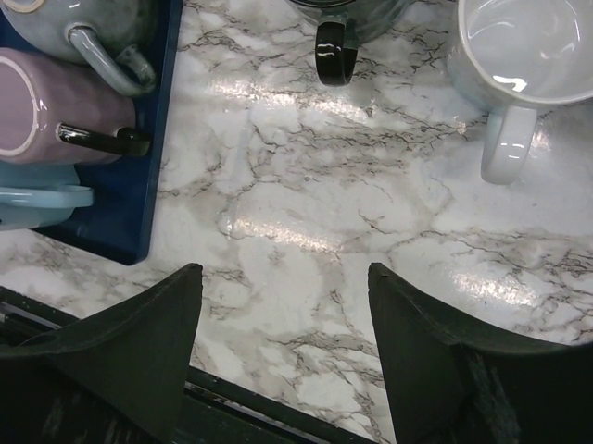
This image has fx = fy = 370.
(1) Numbering them 1 and 2 from the right in this photo, which gets number 1, the light blue mug at (40, 194) or the dark mug at (346, 23)?
Solution: the dark mug
(2) Sorting objects by depth in ascending order, with depth measured from the camera, which comes first, the dark mug at (346, 23) or the light blue mug at (40, 194)?
Solution: the dark mug
(3) Would a rule saying the gripper must be to the right of the lilac mug at (62, 116), in the camera's view, be satisfied?
Solution: yes
(4) Relative to the dark mug at (346, 23), does the light blue mug at (40, 194) belong to the foreground or the background of the shot?
Solution: the background
(5) With x set to the dark mug at (346, 23)'s center column, would img[:, :x] contain the lilac mug at (62, 116)'s center?
Solution: yes
